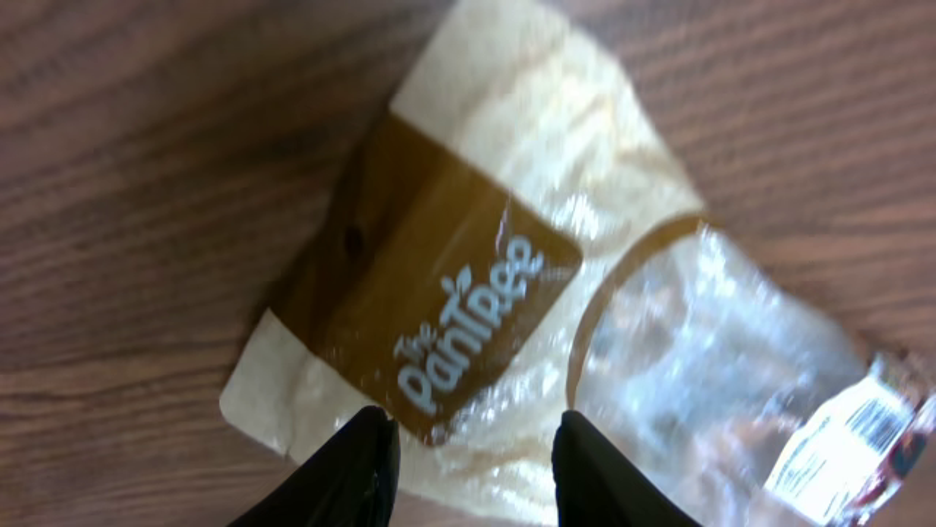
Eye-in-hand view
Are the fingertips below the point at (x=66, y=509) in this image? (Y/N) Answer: N
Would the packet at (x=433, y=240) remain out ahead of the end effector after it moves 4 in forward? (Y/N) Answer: N
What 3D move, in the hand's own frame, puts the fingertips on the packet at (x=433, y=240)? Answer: left: 0.3 in, up: 0.9 in, forward: 1.8 in
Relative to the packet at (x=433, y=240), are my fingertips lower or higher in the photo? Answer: lower
